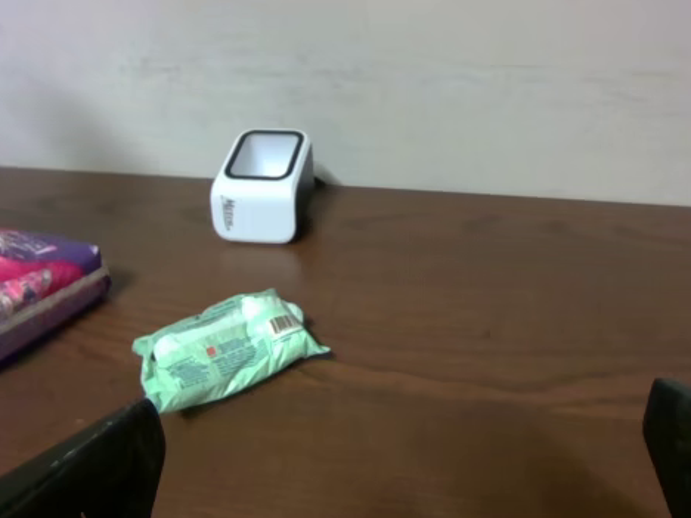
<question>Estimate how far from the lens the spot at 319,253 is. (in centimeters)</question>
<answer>48.6 cm</answer>
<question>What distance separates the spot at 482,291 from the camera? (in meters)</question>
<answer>0.414 m</answer>
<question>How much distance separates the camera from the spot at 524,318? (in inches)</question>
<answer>14.9 in</answer>
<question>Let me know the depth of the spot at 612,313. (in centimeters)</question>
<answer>37.7 cm</answer>
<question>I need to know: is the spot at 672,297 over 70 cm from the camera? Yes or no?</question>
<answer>no</answer>
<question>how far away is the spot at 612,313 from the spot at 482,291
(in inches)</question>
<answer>4.3 in</answer>
